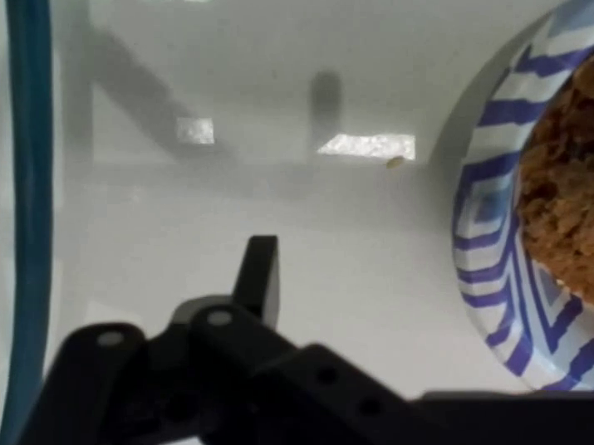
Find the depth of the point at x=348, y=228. 7.7 inches
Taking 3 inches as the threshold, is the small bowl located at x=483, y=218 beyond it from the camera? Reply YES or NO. YES
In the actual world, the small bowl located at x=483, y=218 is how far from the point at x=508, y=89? 1.3 inches
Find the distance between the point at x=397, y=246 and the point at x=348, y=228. 0.7 inches
